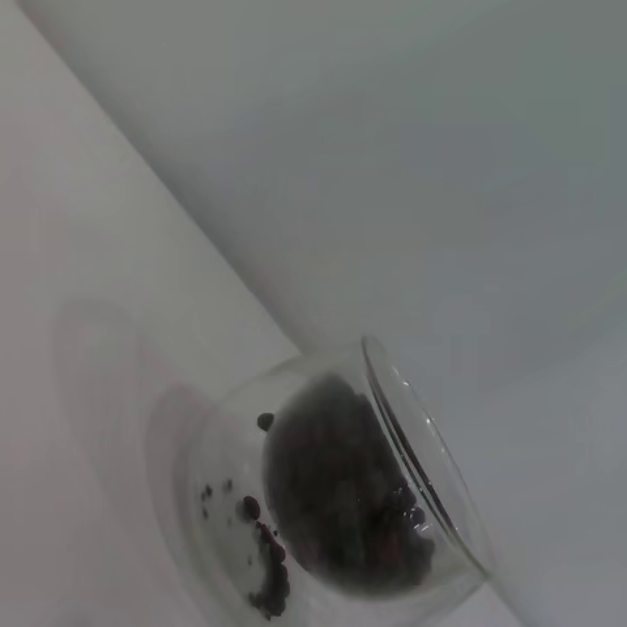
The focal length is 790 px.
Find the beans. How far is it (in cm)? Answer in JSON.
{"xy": [337, 497], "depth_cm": 22.5}
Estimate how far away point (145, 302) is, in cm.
32.4
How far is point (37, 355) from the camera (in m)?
0.233
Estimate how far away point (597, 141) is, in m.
0.475
